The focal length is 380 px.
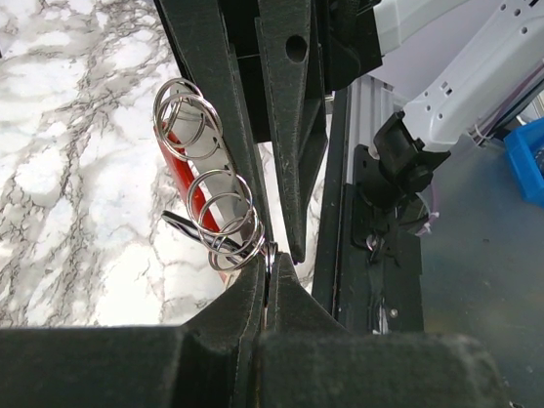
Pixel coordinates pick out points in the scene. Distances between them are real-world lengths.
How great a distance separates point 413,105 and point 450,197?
10.46 inches

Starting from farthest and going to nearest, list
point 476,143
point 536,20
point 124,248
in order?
point 476,143, point 124,248, point 536,20

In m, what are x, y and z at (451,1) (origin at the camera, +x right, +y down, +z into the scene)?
(0.130, -0.147, 0.272)

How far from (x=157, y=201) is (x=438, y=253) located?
1.343 ft

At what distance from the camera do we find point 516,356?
1.667 ft

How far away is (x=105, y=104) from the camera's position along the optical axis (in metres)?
0.52

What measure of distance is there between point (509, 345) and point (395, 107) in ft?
1.51

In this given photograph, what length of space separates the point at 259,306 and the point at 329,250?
424 mm

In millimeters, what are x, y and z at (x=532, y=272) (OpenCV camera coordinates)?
(438, 116, 616)

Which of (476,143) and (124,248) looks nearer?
(124,248)

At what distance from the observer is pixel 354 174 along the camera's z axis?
0.60m

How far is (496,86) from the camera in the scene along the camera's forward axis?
0.38 m

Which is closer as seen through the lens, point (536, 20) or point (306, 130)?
point (306, 130)

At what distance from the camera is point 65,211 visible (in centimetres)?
41.7

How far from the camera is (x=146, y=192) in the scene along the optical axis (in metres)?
0.46

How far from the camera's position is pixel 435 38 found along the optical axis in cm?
67.3

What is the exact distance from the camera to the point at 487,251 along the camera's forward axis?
60.7 cm
